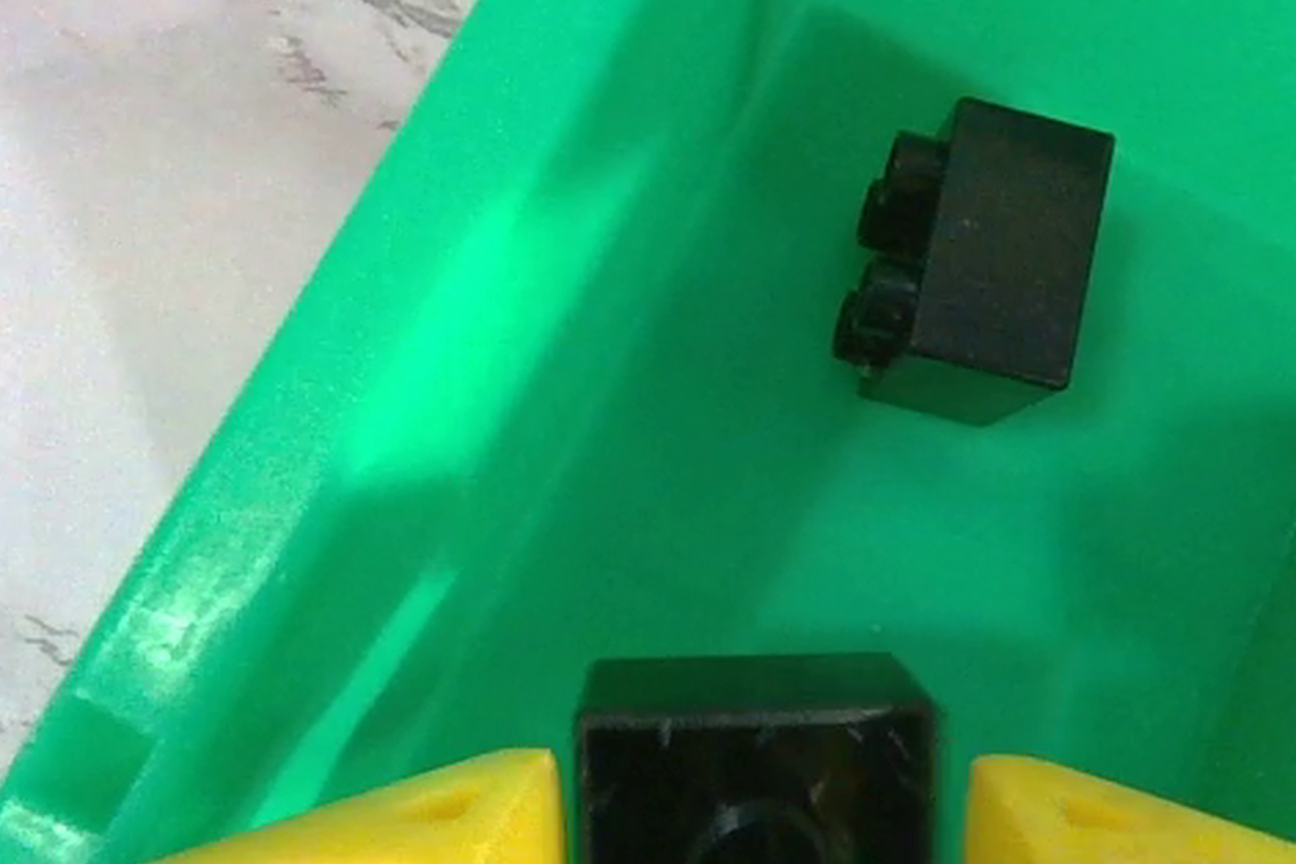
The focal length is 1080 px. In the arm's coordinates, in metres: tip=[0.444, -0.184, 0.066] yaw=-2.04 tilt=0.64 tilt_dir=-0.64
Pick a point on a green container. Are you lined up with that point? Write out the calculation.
Green container: pixel (1294, 576)
Where the gripper would land if lowered vertically: (766, 809)
Offset right in the picture ~ 0.079 m
Offset up in the picture ~ 0.023 m
Picture right, in the arm's axes = (cos(yaw), sin(yaw)) = (cos(-2.04), sin(-2.04)) = (-0.452, -0.892)
Picture up, in the arm's axes = (-sin(yaw), cos(yaw)) = (0.892, -0.452)
Move = offset right * picture right + offset up * picture up = 0.079 * (-0.452, -0.892) + 0.023 * (0.892, -0.452) = (-0.015, -0.081) m
Goal = tip + move = (0.444, -0.184) + (-0.015, -0.081) = (0.429, -0.265) m
Distance to move = sqrt((-0.015)**2 + (-0.081)**2) = 0.082 m
Lined up (within 0.02 m)? 0.082 >= 0.02, so no
